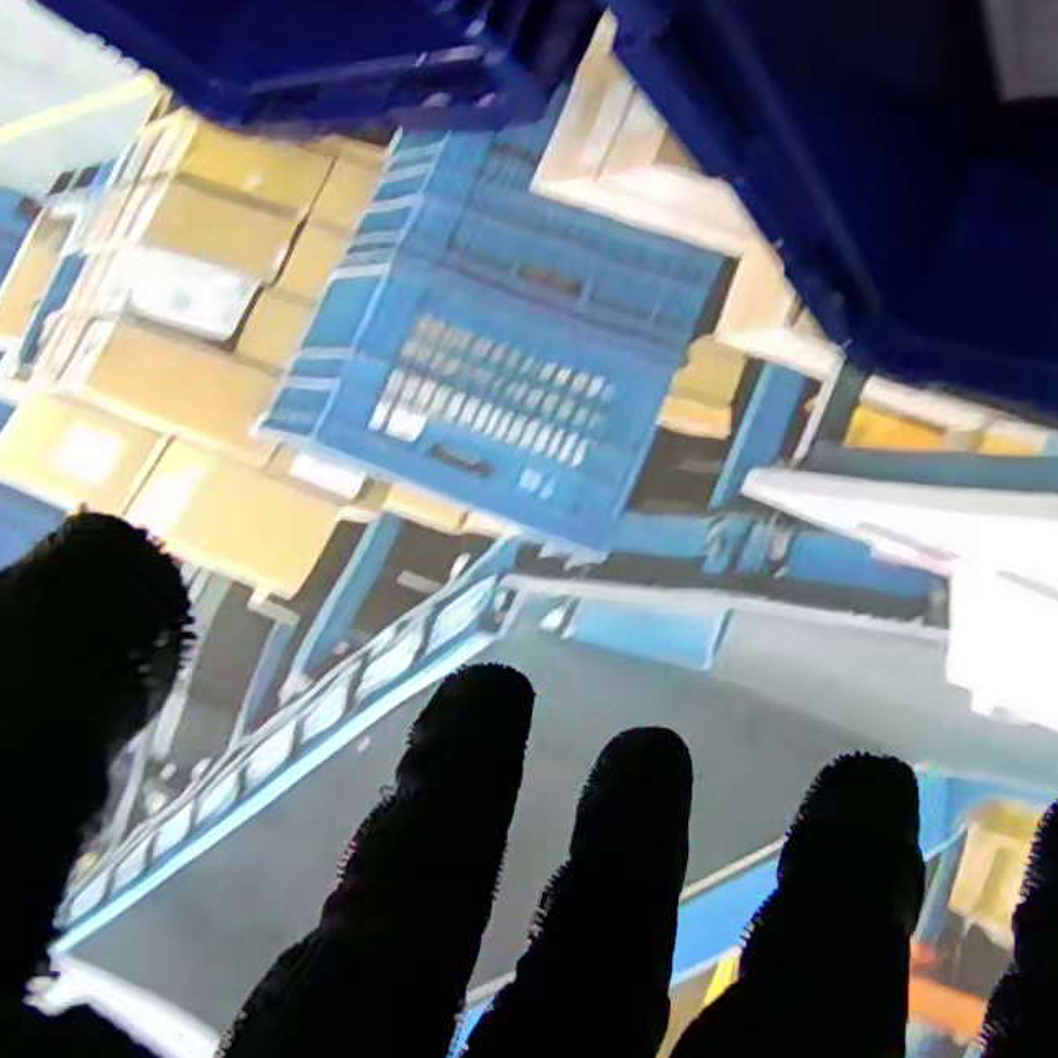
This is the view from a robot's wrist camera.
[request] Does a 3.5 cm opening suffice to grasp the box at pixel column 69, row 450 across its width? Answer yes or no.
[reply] No
